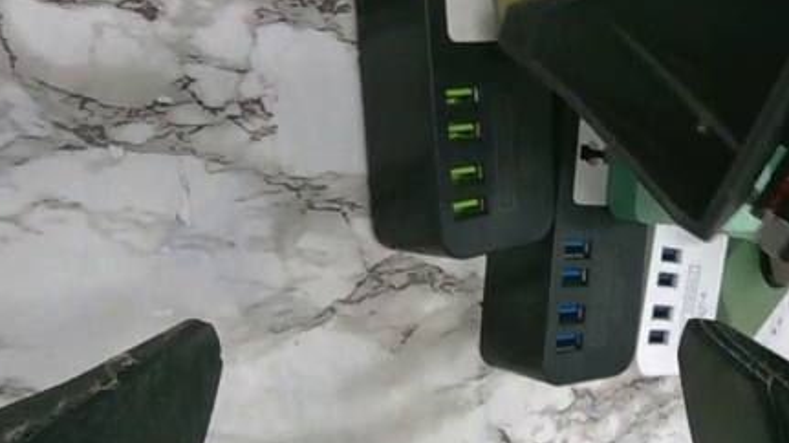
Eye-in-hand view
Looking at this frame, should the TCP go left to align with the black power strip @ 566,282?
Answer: Nope.
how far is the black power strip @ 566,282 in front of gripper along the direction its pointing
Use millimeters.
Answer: ~76mm.
